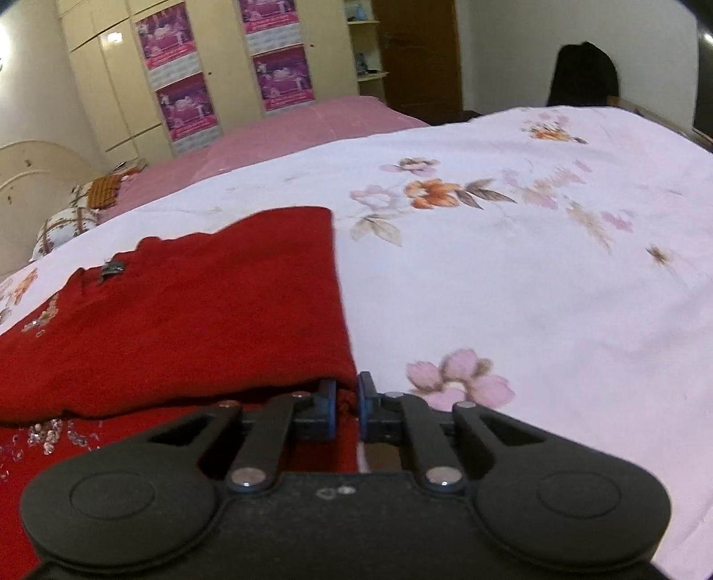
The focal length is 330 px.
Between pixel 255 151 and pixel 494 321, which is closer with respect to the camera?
pixel 494 321

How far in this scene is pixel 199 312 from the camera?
196mm

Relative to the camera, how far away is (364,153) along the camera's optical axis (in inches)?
14.74

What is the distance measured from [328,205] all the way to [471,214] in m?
0.128

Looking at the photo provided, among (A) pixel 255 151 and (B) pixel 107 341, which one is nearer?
(B) pixel 107 341

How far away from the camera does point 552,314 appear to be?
17.0 cm

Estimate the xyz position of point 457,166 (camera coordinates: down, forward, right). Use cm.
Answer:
(-14.4, 31.5, 11.4)

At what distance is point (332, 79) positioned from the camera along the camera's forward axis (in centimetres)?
209.2

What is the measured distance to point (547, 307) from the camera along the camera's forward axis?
0.175 metres

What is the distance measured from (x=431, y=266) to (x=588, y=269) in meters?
0.116

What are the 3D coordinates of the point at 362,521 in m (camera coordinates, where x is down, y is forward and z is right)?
(0.036, 0.046, 0.002)

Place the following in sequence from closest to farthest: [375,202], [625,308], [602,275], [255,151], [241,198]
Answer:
[625,308]
[602,275]
[375,202]
[241,198]
[255,151]

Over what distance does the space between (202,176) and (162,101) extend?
145.4cm

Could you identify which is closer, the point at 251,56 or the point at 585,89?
the point at 585,89

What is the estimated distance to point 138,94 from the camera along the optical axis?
5.645 ft

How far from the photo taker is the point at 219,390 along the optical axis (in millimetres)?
141

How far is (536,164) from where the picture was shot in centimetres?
29.8

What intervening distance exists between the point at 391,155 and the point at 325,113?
1392 millimetres

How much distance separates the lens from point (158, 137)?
2.005 metres

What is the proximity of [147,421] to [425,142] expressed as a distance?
40.9cm

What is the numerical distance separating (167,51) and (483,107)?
9.358 ft

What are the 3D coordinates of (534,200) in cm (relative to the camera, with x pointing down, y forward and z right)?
(-9.3, 25.4, 16.7)

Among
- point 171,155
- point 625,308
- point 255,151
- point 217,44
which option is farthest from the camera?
point 171,155
